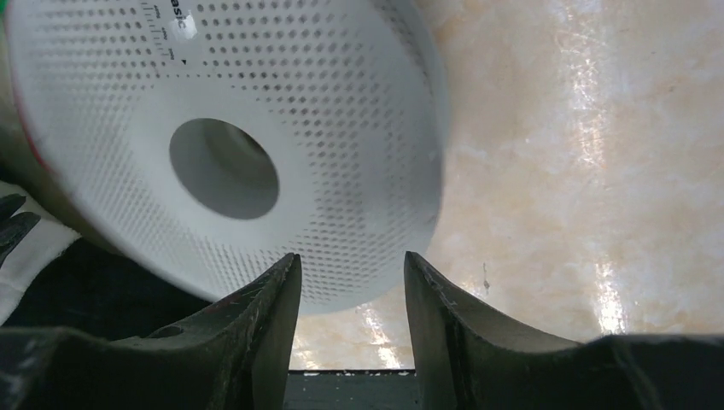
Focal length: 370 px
Find the depth of the bench at 556,170. (in mm)
205
Depth of the surface at 589,264 from the viewer, in mm?
227
How far does the camera sit from the surface at 178,245, in mm?
205
If I'm looking through this camera, how far away is the surface at 659,122, in mm?
180
Estimate the distance from the camera to the surface at 345,85. (in mm)
137
